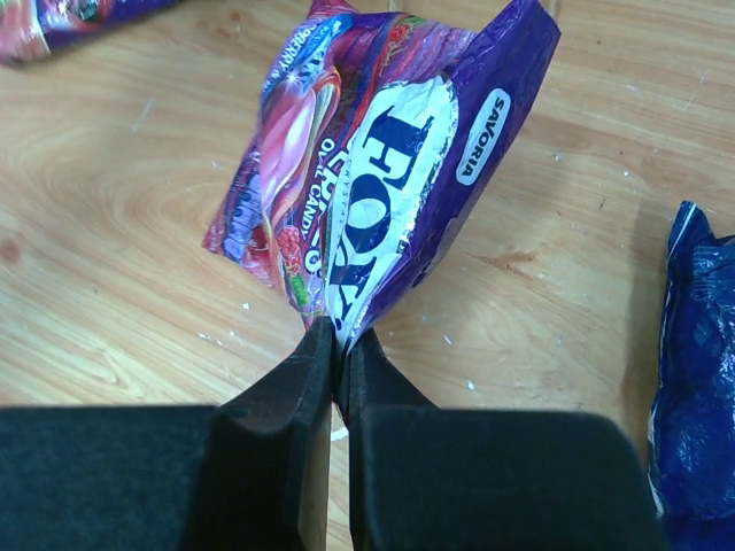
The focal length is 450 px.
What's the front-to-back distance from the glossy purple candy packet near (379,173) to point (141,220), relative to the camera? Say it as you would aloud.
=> eleven centimetres
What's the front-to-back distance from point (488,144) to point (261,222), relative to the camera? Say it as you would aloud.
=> eight centimetres
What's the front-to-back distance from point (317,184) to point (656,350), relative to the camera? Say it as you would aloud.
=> four centimetres
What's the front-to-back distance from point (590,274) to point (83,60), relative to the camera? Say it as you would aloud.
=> six centimetres
